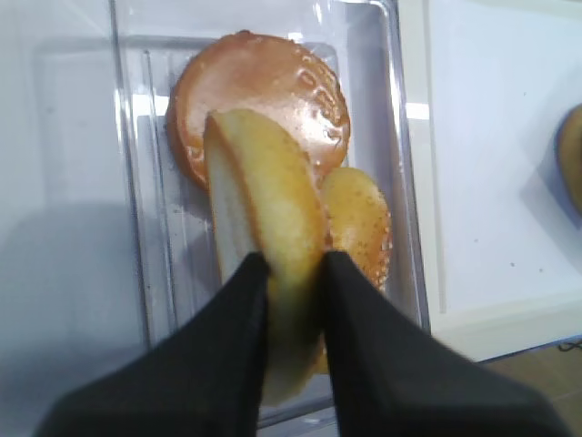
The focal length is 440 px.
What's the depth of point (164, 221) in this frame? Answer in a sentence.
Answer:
Looking through the camera, point (164, 221) is about 227 millimetres away.
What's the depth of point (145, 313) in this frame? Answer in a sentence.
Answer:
Looking through the camera, point (145, 313) is about 222 millimetres away.
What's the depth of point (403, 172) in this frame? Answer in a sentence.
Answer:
Looking through the camera, point (403, 172) is about 278 millimetres away.
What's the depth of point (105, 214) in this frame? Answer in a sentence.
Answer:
Looking through the camera, point (105, 214) is about 218 millimetres away.
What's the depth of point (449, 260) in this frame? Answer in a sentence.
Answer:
Looking through the camera, point (449, 260) is about 288 millimetres away.
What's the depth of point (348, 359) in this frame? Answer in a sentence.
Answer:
Looking through the camera, point (348, 359) is about 82 millimetres away.
